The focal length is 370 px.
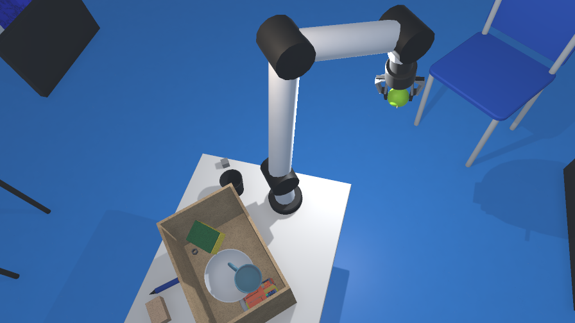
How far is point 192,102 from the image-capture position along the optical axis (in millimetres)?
2526

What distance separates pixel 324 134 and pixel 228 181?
1014mm

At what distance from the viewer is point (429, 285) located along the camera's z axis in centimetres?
177.8

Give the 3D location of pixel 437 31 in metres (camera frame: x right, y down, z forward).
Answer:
(1.059, -0.923, 2.630)

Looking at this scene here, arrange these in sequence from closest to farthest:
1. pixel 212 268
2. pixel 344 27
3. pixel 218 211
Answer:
pixel 344 27 → pixel 212 268 → pixel 218 211

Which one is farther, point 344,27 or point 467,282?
point 467,282

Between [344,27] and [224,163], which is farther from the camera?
[224,163]

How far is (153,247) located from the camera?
2024 millimetres

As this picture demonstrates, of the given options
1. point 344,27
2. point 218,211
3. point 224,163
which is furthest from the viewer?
point 224,163

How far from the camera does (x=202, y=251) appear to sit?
1309 mm

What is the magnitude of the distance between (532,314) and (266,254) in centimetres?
129.3

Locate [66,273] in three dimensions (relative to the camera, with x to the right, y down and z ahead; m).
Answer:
(-1.189, 0.602, 2.000)

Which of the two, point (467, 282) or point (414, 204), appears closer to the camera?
point (467, 282)

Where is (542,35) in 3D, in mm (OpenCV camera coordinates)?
(1171, -579, 1707)

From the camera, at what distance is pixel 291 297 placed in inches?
43.09

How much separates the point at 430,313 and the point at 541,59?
71.24 inches

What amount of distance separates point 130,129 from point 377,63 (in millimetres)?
1712

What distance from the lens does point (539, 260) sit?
1.783 metres

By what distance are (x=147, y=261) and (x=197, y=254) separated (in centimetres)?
83.3

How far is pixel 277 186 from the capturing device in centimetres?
116.2

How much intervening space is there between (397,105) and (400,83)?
0.545 feet

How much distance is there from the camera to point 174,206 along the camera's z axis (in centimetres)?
213.7

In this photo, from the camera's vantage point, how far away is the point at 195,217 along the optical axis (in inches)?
47.99
